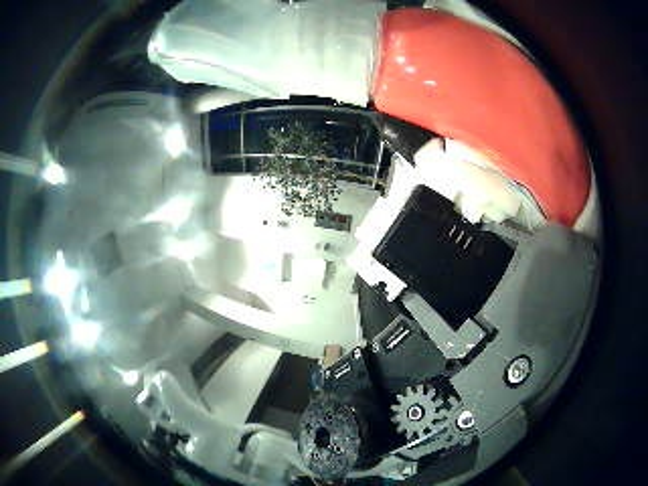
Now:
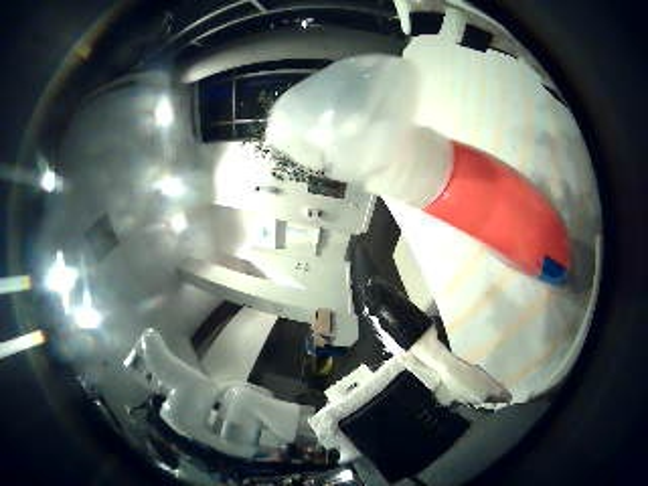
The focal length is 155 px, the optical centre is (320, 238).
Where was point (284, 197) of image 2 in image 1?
[291, 230]
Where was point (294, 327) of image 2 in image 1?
[298, 362]
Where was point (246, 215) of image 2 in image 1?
[252, 248]
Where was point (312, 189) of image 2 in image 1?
[319, 223]
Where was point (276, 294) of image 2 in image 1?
[281, 327]
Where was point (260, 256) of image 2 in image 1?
[265, 289]
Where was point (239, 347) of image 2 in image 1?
[241, 380]
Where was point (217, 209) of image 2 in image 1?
[223, 241]
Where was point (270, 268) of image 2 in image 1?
[275, 301]
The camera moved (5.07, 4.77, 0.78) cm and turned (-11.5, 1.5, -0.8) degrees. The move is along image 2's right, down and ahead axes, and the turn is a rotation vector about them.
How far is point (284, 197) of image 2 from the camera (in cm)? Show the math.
Match in image 1: (291, 230)
Lens distortion: small
With the camera's turn undone = (291, 230) rotated by (11.5, -1.5, 0.8) degrees = (286, 197)
Parallax in x = 286 - 284 = 2 px, too small to triangulate
Depth ≈ 318.8 cm
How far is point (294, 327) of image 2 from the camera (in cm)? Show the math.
Match in image 1: (298, 362)
Lens distortion: too large to triangulate
Depth ≈ 424.8 cm
